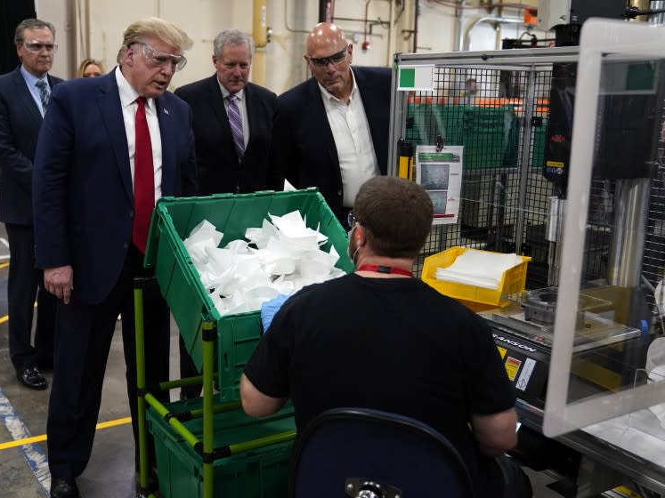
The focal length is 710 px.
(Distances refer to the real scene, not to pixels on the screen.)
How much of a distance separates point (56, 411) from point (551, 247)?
1.77m

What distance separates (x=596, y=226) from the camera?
54.9 inches

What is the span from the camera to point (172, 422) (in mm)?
2146

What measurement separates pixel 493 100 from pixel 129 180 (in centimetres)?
128

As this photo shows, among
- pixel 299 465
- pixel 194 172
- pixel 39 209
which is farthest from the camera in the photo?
pixel 194 172

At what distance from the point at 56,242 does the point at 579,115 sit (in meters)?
1.74

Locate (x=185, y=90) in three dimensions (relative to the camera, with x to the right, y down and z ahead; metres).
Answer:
(-0.68, -0.74, 3.29)

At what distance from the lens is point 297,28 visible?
914 centimetres

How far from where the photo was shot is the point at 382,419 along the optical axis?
1.22 metres

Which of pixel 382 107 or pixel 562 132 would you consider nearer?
pixel 562 132

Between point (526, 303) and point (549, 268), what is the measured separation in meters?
0.29

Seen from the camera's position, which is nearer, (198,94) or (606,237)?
(606,237)

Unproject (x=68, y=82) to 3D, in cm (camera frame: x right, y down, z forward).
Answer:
(-88, -56, 236)

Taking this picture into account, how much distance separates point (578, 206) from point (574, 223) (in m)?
0.03

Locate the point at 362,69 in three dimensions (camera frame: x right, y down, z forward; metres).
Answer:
(0.13, -0.76, 3.01)

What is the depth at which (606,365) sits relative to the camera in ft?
4.63

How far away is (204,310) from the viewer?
1.84m

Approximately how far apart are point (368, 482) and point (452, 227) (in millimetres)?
1326

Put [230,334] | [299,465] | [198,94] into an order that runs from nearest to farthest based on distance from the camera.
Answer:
[299,465]
[230,334]
[198,94]

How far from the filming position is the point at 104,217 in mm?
2347

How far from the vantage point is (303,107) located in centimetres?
299

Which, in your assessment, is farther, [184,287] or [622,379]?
[184,287]

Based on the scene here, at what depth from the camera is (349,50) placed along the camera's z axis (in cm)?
289
